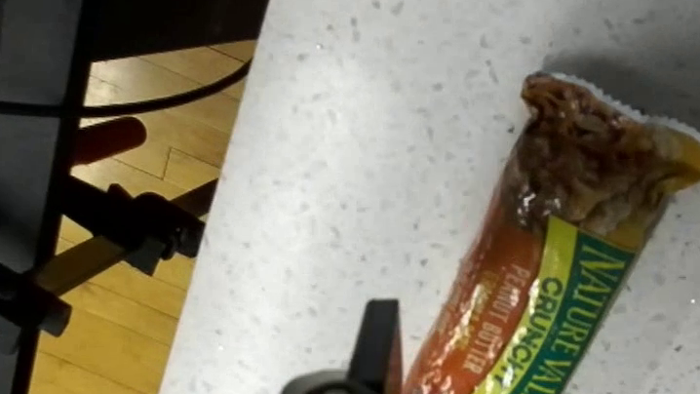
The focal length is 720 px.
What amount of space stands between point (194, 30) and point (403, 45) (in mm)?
429

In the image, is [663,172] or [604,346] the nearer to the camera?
[663,172]

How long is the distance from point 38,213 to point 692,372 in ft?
0.916

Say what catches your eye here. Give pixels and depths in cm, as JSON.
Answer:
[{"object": "counter", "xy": [375, 144], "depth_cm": 21.1}, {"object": "bar", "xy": [545, 290], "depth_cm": 18.0}]

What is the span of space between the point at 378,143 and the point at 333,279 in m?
0.046

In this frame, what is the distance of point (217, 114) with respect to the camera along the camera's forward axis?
120.6 centimetres

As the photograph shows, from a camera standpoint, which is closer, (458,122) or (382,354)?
(382,354)

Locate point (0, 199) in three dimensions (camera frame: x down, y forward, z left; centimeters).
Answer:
(0.2, 34.1, 15.1)

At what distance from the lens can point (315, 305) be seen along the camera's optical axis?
229mm

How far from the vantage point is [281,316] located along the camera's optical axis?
233 mm

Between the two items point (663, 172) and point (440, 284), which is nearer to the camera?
point (663, 172)

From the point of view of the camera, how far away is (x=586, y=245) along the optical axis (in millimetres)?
174

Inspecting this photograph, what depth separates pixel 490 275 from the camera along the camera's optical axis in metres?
0.186

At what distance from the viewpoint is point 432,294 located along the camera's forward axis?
0.715 ft

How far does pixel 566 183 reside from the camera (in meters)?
0.175

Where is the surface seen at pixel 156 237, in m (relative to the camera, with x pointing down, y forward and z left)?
(0.023, 0.403, 0.102)

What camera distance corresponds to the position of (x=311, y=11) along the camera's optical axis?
206mm

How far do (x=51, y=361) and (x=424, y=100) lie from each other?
1.399 meters
